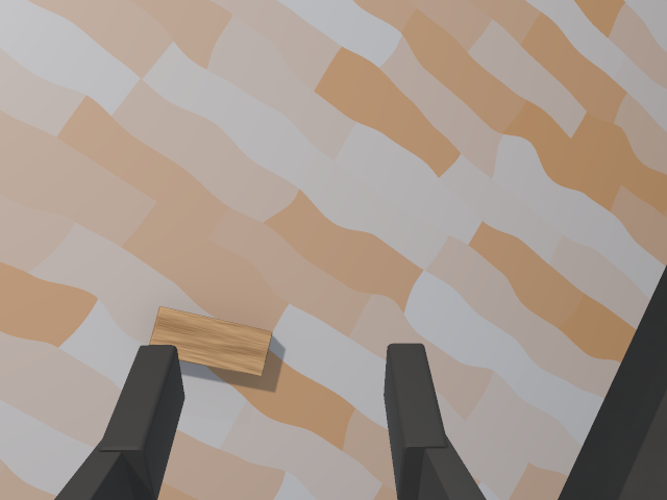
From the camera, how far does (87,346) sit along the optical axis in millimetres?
335

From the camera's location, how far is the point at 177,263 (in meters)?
0.354

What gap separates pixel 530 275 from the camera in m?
0.438

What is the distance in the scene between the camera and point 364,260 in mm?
394

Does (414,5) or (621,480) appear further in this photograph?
(621,480)

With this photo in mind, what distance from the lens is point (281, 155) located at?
0.379 m

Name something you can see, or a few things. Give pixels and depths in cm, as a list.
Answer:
- block [213, 341]: 34.5 cm

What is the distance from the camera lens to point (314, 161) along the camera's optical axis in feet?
1.266

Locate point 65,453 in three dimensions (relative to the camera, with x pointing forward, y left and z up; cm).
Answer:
(32.9, 15.1, -11.5)

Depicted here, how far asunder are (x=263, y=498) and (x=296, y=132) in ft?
0.764

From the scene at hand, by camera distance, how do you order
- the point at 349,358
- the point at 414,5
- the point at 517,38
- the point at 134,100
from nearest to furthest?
the point at 134,100
the point at 349,358
the point at 414,5
the point at 517,38

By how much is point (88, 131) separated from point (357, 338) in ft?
0.689

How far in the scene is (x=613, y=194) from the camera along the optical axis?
1.532ft

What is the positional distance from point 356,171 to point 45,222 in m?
0.194

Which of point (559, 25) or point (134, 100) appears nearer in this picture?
point (134, 100)

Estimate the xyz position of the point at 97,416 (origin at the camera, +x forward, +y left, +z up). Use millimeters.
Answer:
(335, 135, -95)

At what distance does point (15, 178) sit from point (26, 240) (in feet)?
0.115

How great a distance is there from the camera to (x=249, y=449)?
1.190 feet
